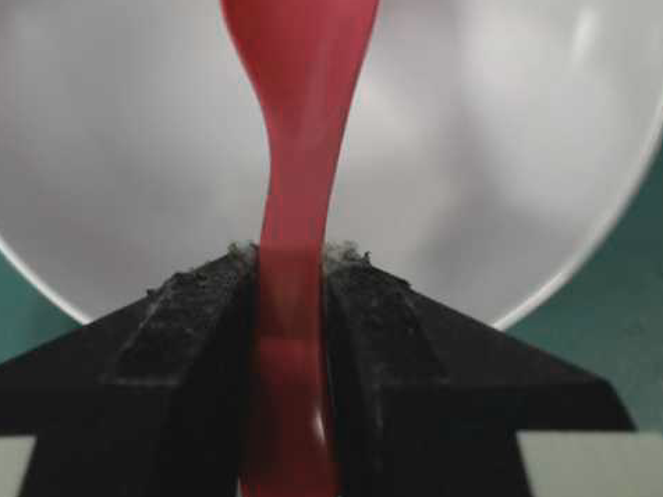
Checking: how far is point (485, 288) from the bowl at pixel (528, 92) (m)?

0.05 metres

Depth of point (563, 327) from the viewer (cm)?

25 centimetres

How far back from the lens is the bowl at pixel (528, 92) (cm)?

20 centimetres

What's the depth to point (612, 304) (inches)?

10 inches

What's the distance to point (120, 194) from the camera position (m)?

0.22 metres

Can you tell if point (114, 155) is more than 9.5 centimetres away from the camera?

yes

